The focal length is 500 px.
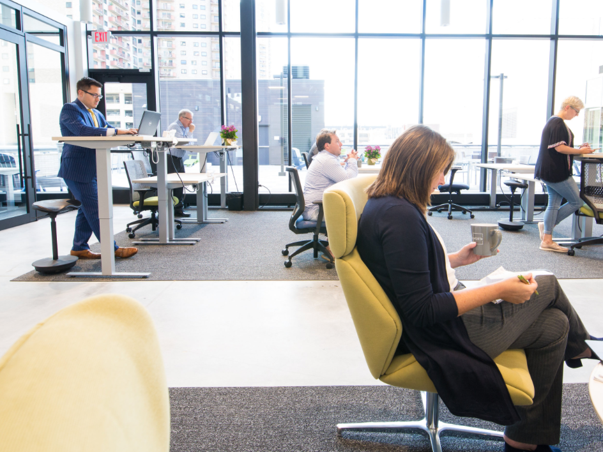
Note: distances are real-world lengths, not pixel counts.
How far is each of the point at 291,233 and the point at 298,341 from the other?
133 inches

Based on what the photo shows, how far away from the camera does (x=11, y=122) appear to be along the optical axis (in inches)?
257

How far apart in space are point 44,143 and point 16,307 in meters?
4.84

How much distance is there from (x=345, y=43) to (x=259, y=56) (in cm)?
143

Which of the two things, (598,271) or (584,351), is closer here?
(584,351)

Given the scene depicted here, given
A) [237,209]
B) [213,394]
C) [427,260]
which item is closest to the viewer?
[427,260]

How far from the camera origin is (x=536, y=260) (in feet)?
14.7

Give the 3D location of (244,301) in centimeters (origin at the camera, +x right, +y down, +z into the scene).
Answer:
(-38, 51, 339)

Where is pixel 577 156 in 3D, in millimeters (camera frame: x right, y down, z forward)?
(2621, -664, 4622)

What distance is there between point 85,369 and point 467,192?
28.4ft

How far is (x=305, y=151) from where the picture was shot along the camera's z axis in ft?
28.9

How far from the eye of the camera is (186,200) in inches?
334

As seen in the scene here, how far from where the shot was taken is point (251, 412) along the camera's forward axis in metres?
1.97

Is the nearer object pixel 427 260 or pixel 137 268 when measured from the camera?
pixel 427 260

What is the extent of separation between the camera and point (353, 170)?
470cm

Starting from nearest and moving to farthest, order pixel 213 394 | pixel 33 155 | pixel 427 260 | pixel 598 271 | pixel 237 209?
pixel 427 260, pixel 213 394, pixel 598 271, pixel 33 155, pixel 237 209

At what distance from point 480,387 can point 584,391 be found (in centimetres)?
101

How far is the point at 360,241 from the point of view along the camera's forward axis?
1520 mm

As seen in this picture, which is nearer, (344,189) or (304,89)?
(344,189)

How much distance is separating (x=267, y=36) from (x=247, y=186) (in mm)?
2470

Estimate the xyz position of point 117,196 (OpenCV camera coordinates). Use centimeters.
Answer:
(-312, -49, 865)

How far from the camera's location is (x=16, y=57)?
6536mm

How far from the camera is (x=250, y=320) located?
9.91 ft
